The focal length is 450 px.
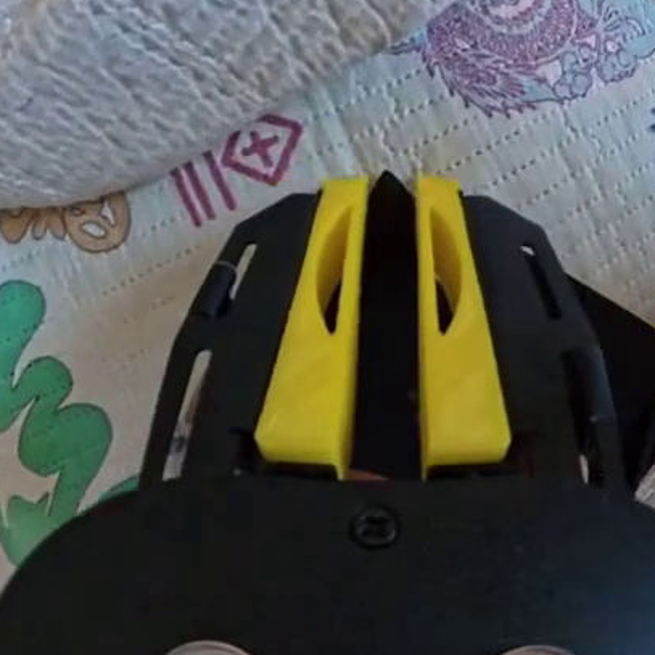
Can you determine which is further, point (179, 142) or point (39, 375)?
point (39, 375)

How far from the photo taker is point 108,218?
15.7cm

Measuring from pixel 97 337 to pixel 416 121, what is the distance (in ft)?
0.472

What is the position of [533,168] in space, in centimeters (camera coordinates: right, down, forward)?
(7.6, -5.6, 14.8)

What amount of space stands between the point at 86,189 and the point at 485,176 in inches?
5.48

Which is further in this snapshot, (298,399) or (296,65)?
(296,65)

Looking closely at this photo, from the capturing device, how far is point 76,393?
0.556 ft

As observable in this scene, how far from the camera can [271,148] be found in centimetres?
15.0

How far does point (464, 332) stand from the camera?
8.0cm

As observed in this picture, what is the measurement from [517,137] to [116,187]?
14.6cm

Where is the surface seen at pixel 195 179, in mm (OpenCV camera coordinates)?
(-48, -50, 153)

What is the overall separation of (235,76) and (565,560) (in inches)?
5.41

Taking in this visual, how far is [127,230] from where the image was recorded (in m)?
0.157

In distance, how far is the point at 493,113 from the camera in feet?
0.471

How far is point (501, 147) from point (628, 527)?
135 mm

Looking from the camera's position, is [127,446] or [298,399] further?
[127,446]

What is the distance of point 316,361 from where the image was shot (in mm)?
80

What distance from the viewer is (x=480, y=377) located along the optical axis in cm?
7.5

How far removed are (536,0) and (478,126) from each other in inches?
2.46

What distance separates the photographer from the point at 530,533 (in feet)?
0.176

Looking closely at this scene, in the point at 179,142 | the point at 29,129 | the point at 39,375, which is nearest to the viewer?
the point at 29,129

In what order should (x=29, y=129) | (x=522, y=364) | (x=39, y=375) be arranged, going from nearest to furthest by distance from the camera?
(x=522, y=364), (x=29, y=129), (x=39, y=375)

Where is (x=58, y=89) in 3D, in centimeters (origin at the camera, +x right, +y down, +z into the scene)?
(-7.8, -5.9, 10.3)
